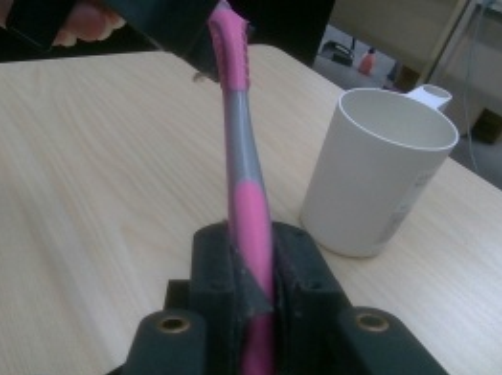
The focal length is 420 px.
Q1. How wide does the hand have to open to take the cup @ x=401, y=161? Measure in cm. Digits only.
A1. 6.7

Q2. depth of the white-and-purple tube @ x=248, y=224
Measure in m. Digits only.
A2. 0.082

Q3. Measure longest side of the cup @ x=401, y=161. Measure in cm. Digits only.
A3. 11.6

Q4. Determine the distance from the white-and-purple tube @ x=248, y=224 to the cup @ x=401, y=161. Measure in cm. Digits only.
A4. 19.0

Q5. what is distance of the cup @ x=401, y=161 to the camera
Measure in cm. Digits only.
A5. 23.8

